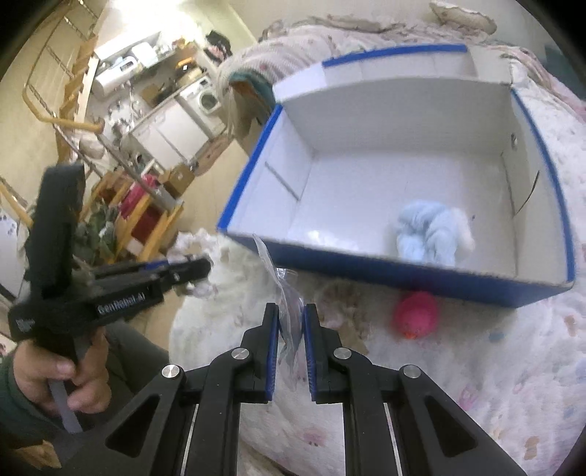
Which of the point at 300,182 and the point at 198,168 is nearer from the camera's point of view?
the point at 300,182

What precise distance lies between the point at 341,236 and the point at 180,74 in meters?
3.333

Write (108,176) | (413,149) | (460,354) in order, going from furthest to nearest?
(108,176) > (413,149) > (460,354)

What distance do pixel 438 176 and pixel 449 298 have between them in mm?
165

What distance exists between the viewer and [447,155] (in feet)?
0.806

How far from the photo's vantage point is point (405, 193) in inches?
10.44

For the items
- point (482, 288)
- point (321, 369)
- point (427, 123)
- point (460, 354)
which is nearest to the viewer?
point (321, 369)

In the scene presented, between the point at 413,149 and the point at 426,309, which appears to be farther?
the point at 413,149

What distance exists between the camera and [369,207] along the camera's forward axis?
0.287 m

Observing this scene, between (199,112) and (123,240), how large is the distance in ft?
6.537

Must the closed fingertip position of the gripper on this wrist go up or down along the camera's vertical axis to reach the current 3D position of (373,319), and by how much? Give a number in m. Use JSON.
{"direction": "down", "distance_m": 0.034}

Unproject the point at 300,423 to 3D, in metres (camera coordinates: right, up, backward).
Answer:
(0.009, -0.178, -0.189)

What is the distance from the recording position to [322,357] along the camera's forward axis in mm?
78

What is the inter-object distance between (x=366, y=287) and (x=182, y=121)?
2.886 meters

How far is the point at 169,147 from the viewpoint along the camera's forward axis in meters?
2.106

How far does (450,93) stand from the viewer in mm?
167

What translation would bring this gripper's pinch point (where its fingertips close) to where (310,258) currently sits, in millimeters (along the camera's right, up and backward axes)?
(16, 32, -82)

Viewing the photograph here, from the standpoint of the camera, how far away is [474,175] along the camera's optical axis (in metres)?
0.215

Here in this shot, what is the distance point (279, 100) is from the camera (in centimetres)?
29.0

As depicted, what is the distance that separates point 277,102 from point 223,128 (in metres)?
2.871

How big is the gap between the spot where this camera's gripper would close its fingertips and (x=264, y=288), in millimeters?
182

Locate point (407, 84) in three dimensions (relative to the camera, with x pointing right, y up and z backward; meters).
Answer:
(0.140, 0.205, -0.187)

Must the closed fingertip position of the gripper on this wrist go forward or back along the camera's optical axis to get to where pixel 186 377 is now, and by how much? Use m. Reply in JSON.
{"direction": "back", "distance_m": 0.062}

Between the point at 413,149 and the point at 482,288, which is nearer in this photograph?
the point at 482,288

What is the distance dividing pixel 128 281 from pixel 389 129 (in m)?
0.353

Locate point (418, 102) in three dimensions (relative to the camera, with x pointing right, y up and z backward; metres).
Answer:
(0.162, 0.193, -0.204)

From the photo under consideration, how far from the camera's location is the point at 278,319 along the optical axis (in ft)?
0.378
